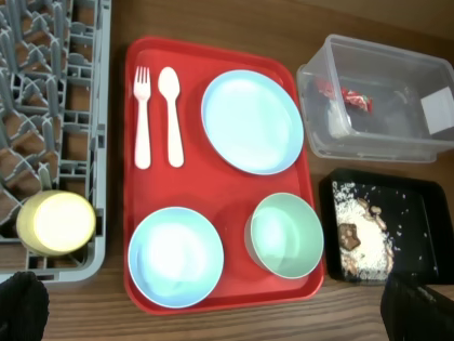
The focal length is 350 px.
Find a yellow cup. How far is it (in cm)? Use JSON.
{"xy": [57, 221], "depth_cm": 33.0}
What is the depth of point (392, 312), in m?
0.090
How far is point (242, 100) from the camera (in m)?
0.586
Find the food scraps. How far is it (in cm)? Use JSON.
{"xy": [355, 235], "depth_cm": 56.8}
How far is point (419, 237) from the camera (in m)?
0.639
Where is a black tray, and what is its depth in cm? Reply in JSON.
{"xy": [441, 230], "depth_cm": 63.5}
